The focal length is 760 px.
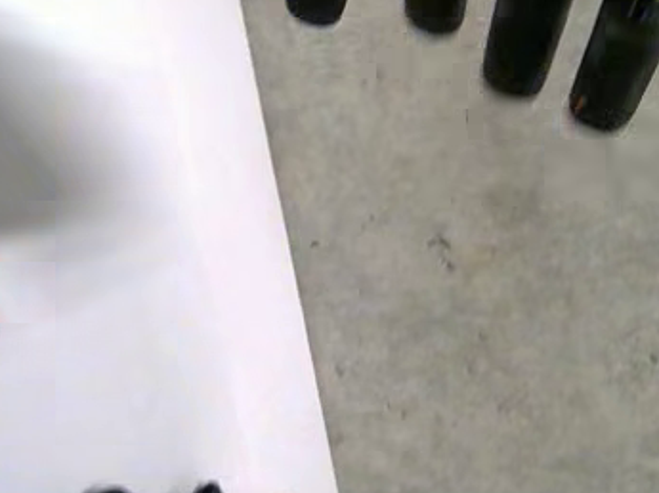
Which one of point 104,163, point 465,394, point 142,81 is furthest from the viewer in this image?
point 465,394

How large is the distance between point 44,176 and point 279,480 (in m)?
0.253

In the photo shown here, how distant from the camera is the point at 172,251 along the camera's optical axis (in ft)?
1.122

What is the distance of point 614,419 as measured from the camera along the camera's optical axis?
1.702 feet

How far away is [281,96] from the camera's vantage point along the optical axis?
0.533 m

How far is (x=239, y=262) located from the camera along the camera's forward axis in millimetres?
429

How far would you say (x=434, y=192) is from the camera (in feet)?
1.710

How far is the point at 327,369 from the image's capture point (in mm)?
556

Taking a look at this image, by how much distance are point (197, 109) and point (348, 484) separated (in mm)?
313

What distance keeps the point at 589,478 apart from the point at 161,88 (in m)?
0.392

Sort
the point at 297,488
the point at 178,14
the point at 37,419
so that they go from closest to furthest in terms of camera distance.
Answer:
the point at 37,419, the point at 178,14, the point at 297,488

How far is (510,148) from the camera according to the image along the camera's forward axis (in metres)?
0.507

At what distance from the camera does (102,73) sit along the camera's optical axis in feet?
0.988

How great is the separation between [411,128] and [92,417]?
33.0 centimetres

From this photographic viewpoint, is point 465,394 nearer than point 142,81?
No

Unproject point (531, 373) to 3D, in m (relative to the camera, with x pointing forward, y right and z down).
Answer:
(0.526, 0.140, 0.089)

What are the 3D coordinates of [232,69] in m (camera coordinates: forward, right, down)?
(0.479, -0.062, -0.111)

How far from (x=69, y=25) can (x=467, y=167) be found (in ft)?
0.987

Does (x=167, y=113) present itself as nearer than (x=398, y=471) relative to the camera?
Yes

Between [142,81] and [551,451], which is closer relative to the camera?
[142,81]

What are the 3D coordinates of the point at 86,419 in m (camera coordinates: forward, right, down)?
(0.248, -0.082, 0.059)

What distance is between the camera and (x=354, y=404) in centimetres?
55.6

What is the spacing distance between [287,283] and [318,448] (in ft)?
0.396
